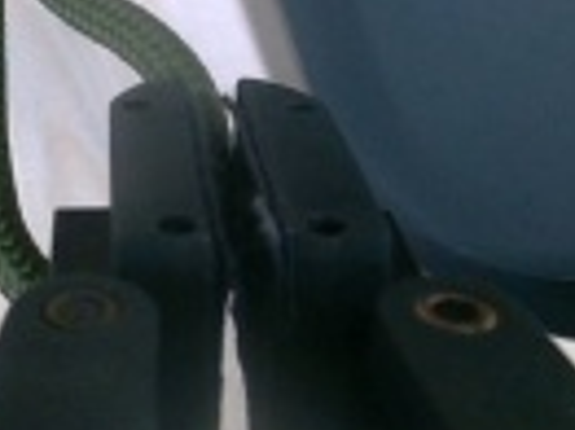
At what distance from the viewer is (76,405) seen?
62 millimetres

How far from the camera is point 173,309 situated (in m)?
0.081

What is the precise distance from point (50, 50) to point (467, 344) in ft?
0.583

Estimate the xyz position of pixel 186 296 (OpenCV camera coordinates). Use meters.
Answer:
(-0.009, 0.007, 0.081)

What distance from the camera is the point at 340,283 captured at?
8.1 centimetres

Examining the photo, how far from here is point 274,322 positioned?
0.084 metres

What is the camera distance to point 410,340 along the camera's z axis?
0.072 metres

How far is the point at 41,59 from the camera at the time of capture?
0.748 ft

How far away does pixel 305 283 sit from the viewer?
8.1 cm

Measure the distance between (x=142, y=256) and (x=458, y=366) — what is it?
0.026 m

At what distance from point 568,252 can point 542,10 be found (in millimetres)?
64

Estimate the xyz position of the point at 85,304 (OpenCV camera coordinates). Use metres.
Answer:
(-0.015, 0.007, 0.072)

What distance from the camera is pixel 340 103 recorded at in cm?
23.9

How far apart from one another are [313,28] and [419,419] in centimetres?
17.2

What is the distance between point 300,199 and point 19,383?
0.108 ft

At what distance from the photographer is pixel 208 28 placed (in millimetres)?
229

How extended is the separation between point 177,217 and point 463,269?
0.182m

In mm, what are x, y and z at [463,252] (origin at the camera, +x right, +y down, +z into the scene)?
(43, 9, 258)
